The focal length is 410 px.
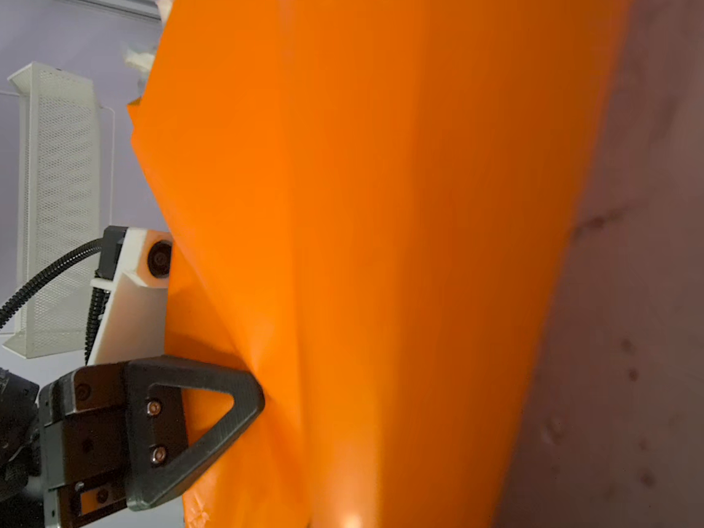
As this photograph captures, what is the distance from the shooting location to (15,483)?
0.239 metres

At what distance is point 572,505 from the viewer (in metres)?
0.072

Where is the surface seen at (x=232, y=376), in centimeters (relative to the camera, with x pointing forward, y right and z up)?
(18.6, -5.4, -4.7)

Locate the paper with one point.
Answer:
[402, 212]

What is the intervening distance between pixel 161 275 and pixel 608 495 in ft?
0.771

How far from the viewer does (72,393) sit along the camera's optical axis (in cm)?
19.7

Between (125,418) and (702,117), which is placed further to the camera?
(125,418)

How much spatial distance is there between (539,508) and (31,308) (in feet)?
1.856

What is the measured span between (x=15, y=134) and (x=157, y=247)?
0.519 metres

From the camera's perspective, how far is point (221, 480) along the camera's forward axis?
19.9cm

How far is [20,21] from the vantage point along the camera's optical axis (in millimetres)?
579

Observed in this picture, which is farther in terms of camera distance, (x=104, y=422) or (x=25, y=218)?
(x=25, y=218)

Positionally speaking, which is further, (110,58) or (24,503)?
(110,58)

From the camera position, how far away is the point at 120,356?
235mm

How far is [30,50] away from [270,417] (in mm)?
697

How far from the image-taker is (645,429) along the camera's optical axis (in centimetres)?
6.1

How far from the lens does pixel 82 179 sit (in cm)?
51.9

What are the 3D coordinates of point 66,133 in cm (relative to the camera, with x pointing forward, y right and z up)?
(49.8, -34.9, 15.0)
